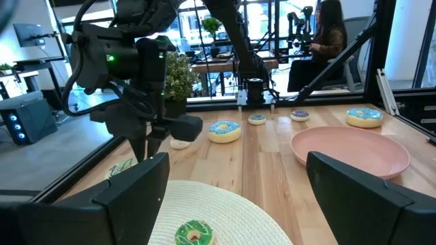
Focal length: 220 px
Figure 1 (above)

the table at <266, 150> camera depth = 19.0 inches
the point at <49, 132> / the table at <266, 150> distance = 147.0 inches
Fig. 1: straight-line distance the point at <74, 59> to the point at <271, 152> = 14.9 inches
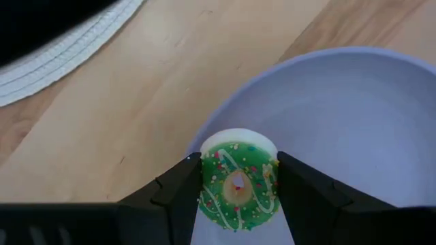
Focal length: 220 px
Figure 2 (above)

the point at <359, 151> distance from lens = 5.8 inches
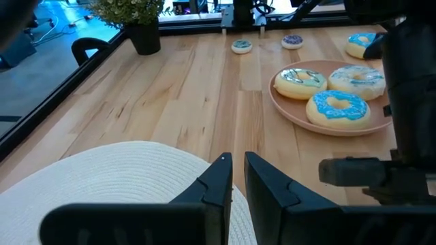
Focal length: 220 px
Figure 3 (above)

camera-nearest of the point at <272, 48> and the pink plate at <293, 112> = the pink plate at <293, 112>
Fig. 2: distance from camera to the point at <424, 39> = 5.7 inches
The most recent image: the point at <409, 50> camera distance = 6.7 inches
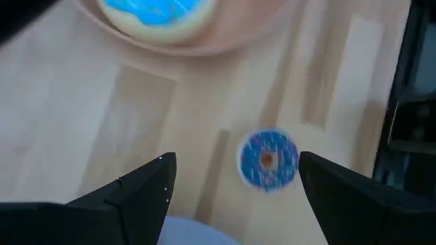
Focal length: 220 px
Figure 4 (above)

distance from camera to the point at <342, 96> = 7.4 inches
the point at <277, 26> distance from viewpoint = 7.2 inches
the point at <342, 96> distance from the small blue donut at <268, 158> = 3.4 inches
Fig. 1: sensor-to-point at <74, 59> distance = 10.5 inches
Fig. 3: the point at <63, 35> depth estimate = 135.5 inches
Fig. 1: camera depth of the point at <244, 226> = 11.4 inches
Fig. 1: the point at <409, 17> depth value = 114.6 inches
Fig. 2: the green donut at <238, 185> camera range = 3.7 inches
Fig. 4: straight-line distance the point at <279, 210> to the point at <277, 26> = 6.0 inches
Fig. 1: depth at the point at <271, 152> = 18.5 inches
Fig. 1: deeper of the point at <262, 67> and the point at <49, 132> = the point at <49, 132>
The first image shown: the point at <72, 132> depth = 122.5 inches
